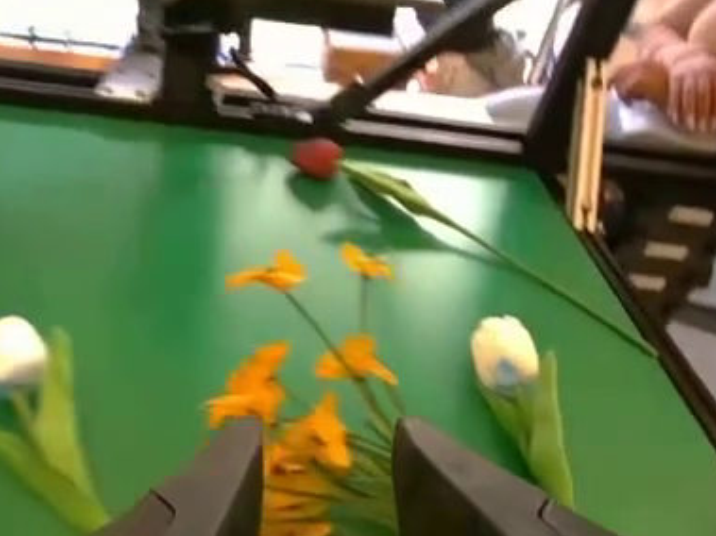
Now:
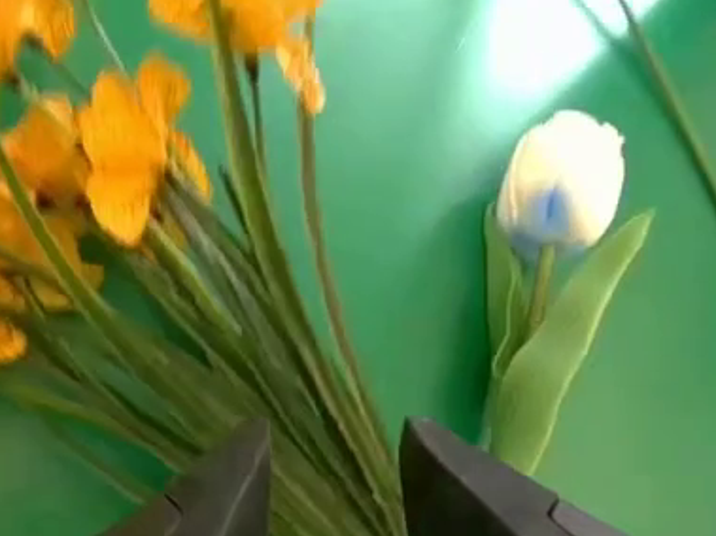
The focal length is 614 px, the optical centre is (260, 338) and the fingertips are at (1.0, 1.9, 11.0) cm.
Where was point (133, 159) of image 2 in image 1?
[331, 440]
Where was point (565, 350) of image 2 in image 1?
[552, 432]
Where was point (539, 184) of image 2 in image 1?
[492, 359]
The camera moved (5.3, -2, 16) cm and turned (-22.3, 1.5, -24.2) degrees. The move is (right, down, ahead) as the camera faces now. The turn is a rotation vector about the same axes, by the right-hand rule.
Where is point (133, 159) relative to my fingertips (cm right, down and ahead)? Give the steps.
In image 1: (331, 440)
Lens distortion: small
With the camera's turn undone = (331, 440) rotated by (22.3, -1.5, 24.2) degrees = (318, 222)
Disparity in x = 318 − 133 = 185 px
Pixels from centre = 318 − 260 = 58 px
Depth = (focal length × move right − pixels from centre × move ahead) ÷ disparity = (614 × 5.3 − 58 × 16) ÷ 185 = (3254.2 − 928) ÷ 185 = 2326.2 ÷ 185 = 12.6 cm
Right of the camera = (x − centre x) × depth ÷ focal length = (133 − 260) × 12.6 ÷ 614 = -2.6 cm
Down from the camera = (y − centre y) × depth ÷ focal length = (159 − 338) × 12.6 ÷ 614 = -3.7 cm
Offset = (right, down, depth) − fingertips = (-2.6, -3.7, 12.6) − (1.0, 1.9, 11.0) = (-3.6, -5.6, 1.6) cm
If I closed now, would that point be between the fingertips? no
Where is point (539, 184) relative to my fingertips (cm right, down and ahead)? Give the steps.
In image 1: (492, 359)
Lens distortion: small
With the camera's turn undone = (492, 359) rotated by (22.3, -1.5, 24.2) degrees = (503, 215)
Disparity in x = 503 − 539 = -36 px
Pixels from centre = 503 − 260 = 243 px
Depth = (focal length × move right − pixels from centre × move ahead) ÷ disparity = (614 × 5.3 − 243 × 16) ÷ (-36) = (3254.2 − 3888) ÷ (-36) = -633.8 ÷ (-36) = 17.6 cm
Right of the camera = (x − centre x) × depth ÷ focal length = (539 − 260) × 17.6 ÷ 614 = 8.0 cm
Down from the camera = (y − centre y) × depth ÷ focal length = (184 − 338) × 17.6 ÷ 614 = -4.4 cm
Offset = (right, down, depth) − fingertips = (8.0, -4.4, 17.6) − (1.0, 1.9, 11.0) = (7.0, -6.3, 6.6) cm
If I closed now, would that point be between the fingertips? no
